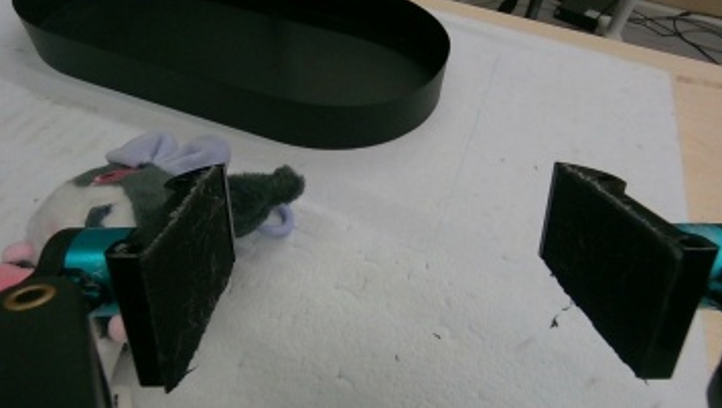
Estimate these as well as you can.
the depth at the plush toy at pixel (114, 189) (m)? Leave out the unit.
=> 0.138
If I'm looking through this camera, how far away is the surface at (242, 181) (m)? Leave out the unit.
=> 0.170
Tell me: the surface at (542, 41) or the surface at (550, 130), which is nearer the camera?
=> surface at (550, 130)
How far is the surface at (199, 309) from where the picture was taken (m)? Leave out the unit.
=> 0.089
